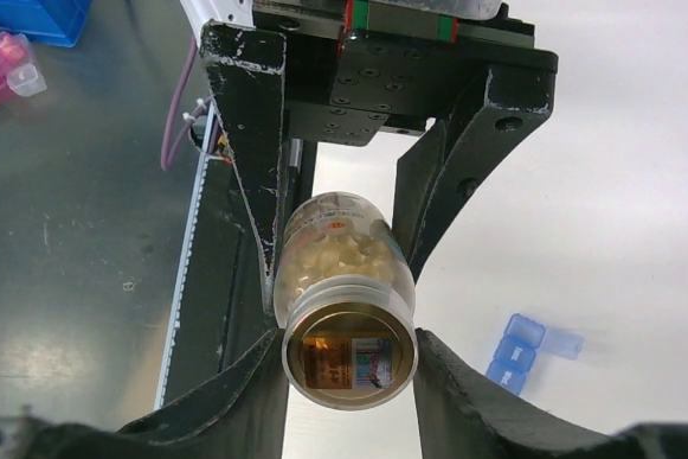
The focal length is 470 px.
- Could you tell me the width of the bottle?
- About 5.0cm
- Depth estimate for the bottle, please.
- About 14.5cm
